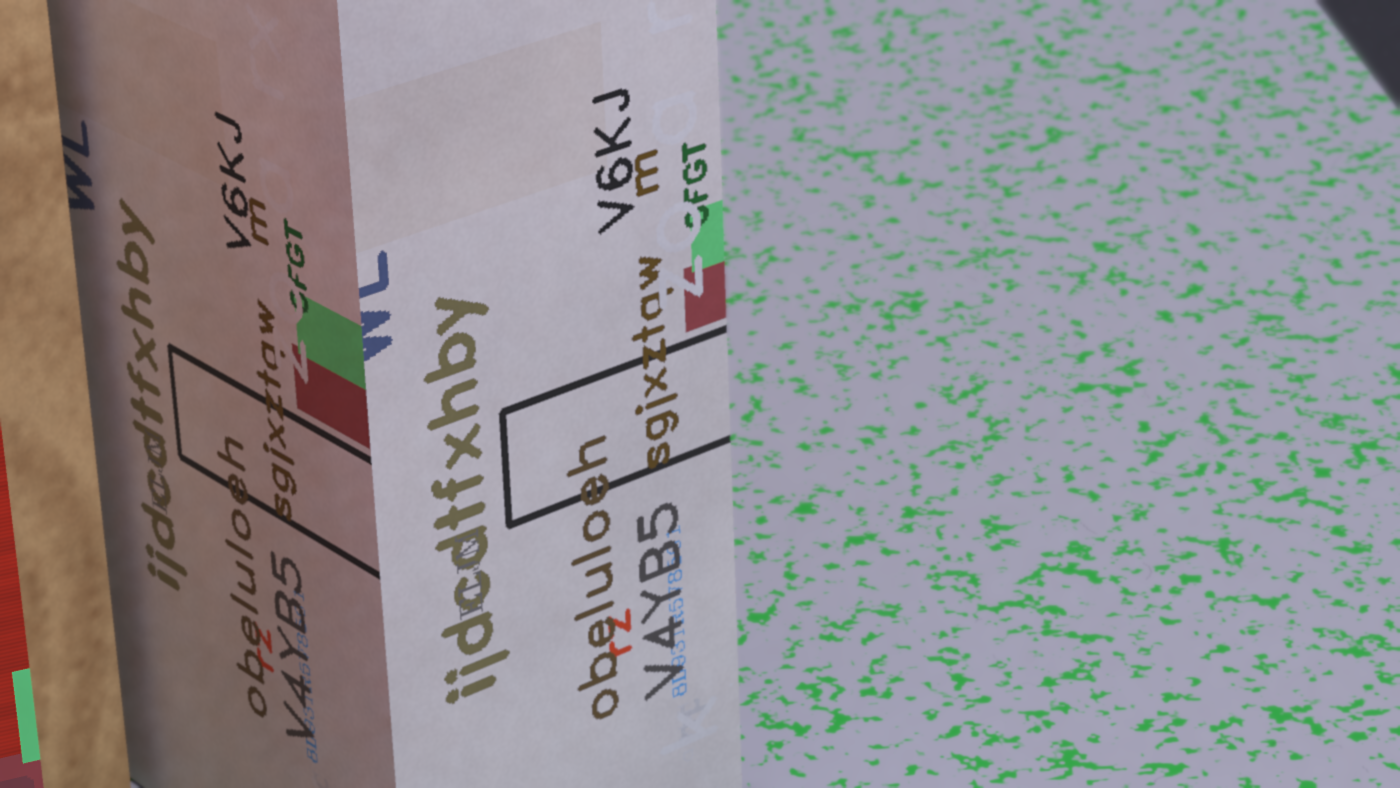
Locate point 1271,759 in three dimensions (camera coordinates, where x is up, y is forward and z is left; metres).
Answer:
(-0.061, 0.685, -0.095)

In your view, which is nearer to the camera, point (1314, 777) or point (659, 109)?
point (659, 109)

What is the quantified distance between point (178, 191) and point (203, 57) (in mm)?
26

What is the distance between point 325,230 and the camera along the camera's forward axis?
586 millimetres

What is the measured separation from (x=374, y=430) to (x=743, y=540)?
0.178m

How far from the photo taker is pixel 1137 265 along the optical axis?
86.9 centimetres

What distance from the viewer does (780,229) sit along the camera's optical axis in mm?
892

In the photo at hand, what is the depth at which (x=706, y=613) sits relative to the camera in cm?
65.0

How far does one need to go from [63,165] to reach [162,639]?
83mm

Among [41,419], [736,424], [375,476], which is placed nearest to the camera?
[375,476]

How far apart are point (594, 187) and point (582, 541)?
0.187 ft

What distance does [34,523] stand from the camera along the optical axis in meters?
0.648

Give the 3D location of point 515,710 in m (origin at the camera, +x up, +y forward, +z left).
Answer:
(-0.048, 0.630, 0.028)

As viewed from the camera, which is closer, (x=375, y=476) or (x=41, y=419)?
(x=375, y=476)

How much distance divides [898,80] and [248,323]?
0.381m

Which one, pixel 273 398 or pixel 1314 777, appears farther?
pixel 1314 777

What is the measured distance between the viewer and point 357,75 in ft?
1.875

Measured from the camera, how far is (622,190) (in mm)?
610

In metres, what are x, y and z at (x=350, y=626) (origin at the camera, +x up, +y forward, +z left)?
(-0.035, 0.615, 0.052)

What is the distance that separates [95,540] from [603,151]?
11.4 cm

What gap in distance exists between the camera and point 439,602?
613mm

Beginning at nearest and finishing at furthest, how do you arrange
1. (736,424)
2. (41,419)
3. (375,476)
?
(375,476), (41,419), (736,424)

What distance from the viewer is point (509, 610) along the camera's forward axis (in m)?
0.622
